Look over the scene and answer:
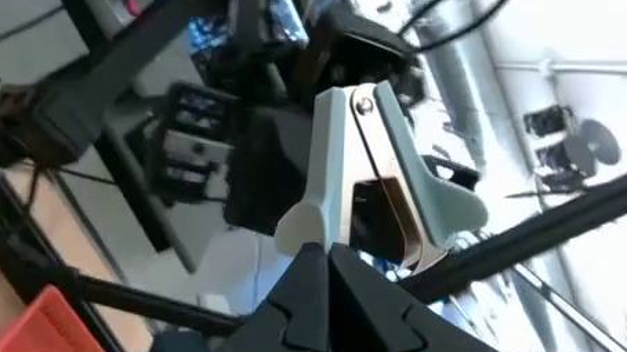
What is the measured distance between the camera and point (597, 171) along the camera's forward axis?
83.25 inches

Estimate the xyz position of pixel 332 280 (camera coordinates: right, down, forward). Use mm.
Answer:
(3, 21, 89)

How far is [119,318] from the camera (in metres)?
0.627

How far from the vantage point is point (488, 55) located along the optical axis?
3.373 m

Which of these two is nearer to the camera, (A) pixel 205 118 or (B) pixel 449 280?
(A) pixel 205 118

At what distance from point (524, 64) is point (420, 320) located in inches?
133.38

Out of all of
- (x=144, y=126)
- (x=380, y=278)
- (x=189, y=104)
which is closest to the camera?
(x=380, y=278)

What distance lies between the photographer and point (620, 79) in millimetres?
2444

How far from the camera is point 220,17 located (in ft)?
1.757

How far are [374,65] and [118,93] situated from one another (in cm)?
34.0

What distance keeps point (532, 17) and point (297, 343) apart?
3.246m

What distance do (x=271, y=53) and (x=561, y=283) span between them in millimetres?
3947

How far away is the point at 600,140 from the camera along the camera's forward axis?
77.98 inches

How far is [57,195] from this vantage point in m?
0.625

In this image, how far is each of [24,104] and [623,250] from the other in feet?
11.426

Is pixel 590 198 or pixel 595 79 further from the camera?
pixel 595 79

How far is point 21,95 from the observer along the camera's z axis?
17.14 inches

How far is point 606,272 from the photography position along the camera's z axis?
319.7 centimetres

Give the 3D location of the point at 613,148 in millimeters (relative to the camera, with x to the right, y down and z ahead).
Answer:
(1210, -111, 1890)

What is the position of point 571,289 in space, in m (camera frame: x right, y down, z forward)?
(1.999, 0.886, 3.608)

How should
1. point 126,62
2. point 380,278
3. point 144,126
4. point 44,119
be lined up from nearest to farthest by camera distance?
1. point 380,278
2. point 44,119
3. point 126,62
4. point 144,126

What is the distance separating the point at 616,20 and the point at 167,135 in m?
2.752

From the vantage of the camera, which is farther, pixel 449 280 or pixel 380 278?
pixel 449 280
